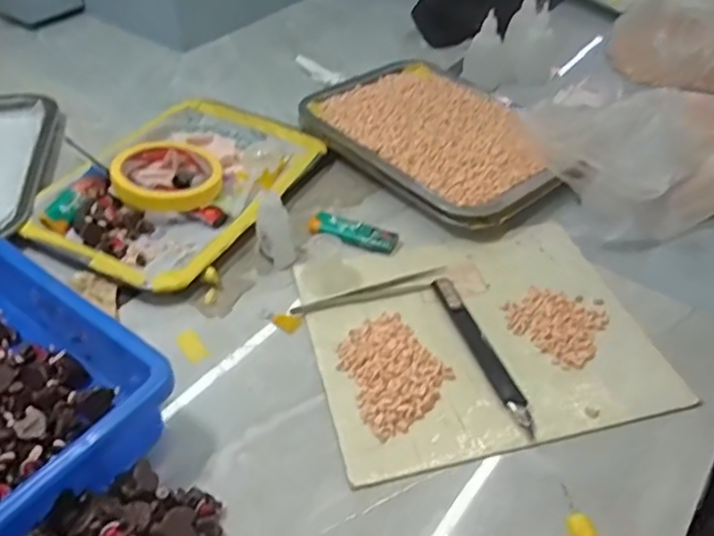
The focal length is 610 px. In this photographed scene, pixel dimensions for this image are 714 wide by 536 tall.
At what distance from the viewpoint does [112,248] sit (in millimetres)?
500

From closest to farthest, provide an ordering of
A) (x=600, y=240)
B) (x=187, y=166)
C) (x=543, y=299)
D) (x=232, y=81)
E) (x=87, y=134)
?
(x=543, y=299) < (x=600, y=240) < (x=187, y=166) < (x=87, y=134) < (x=232, y=81)

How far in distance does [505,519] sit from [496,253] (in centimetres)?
23.3

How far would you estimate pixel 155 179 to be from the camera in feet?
1.884

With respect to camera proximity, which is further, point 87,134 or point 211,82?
point 211,82

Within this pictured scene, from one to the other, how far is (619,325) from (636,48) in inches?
17.36

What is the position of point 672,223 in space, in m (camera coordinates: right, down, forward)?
(0.279, -0.039, 0.538)

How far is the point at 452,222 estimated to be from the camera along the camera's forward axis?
0.523m

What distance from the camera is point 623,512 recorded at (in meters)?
0.359

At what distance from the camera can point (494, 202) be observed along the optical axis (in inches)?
20.83

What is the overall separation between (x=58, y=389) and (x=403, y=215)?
1.012 feet

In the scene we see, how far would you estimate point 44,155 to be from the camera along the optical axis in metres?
0.577

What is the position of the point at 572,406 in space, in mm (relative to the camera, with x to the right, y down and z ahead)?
(145, 93, 409)

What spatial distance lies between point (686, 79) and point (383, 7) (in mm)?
433

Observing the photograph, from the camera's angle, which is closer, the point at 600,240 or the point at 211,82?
the point at 600,240

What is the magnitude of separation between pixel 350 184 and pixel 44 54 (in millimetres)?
454

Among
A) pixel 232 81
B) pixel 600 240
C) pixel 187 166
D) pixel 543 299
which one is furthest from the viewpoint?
pixel 232 81

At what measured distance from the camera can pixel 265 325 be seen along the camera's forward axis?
0.457 meters

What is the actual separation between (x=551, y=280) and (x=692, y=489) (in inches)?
7.01

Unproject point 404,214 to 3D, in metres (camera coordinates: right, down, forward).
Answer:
(0.043, -0.048, 0.548)

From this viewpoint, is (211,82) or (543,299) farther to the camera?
(211,82)

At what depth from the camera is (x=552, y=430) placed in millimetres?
397

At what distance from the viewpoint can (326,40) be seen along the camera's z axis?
937 mm
